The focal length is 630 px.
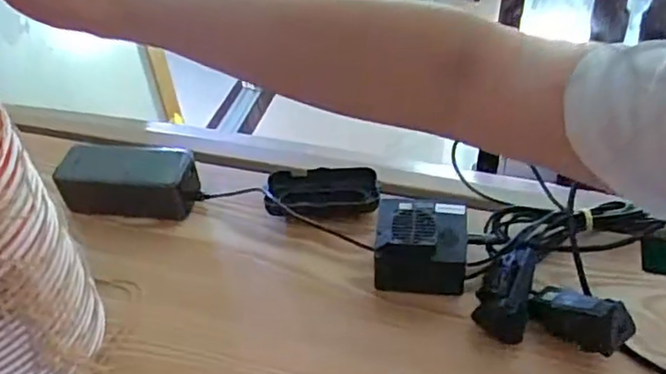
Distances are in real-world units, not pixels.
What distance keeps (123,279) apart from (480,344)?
0.318m

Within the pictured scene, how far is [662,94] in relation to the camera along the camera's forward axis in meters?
0.297

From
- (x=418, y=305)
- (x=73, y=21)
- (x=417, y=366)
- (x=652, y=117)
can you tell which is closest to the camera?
(x=652, y=117)

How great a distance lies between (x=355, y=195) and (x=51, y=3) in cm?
33.6

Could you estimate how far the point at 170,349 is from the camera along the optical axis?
513mm

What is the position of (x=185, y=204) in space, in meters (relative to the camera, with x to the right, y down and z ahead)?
(-0.145, 0.017, 0.618)

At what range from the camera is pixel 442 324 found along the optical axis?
1.702 feet

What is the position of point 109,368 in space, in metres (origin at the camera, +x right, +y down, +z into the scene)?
(-0.178, 0.145, 0.499)

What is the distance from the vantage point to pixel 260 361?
1.635 ft

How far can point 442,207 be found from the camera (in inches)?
21.54

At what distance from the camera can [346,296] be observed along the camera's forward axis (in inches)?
21.49

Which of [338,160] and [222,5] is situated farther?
[338,160]

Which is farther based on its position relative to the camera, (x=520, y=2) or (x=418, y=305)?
(x=520, y=2)

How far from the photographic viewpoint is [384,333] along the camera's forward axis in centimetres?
51.5

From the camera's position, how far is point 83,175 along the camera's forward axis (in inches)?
24.07

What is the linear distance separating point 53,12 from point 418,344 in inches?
13.91

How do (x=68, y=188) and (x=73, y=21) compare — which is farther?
(x=68, y=188)

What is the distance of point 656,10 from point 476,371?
791 mm

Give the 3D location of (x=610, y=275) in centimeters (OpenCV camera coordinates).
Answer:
(24.3, 7.8, 54.8)

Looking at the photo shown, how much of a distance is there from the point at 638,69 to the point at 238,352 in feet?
1.168

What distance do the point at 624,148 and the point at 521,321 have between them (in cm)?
22.8

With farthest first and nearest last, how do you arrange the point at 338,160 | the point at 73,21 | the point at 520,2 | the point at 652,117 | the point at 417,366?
the point at 520,2
the point at 338,160
the point at 417,366
the point at 73,21
the point at 652,117

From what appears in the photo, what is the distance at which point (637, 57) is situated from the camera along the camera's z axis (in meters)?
0.314
